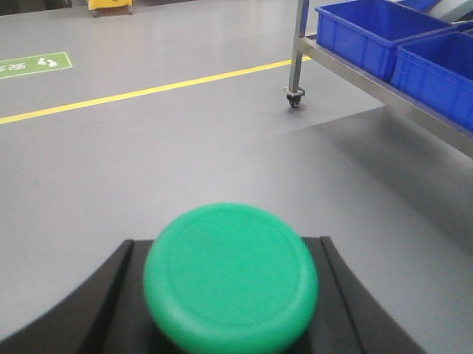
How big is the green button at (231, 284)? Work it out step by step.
Physical size ≈ 3.9 cm
Opposite edges: (170, 223), (291, 344)
Size in the image = √((291 - 170)² + (344 - 223)²) = 171 px
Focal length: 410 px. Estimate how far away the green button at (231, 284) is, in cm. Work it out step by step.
Distance = focal length × physical size / size in the image = 410 × 3.9 / 171 = 9.4 cm
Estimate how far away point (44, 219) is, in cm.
152.1
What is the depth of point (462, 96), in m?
1.301
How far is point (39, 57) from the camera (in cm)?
268.1
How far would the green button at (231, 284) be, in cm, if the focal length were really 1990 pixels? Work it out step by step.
Distance = focal length × physical size / size in the image = 1990 × 3.9 / 171 = 45.4 cm
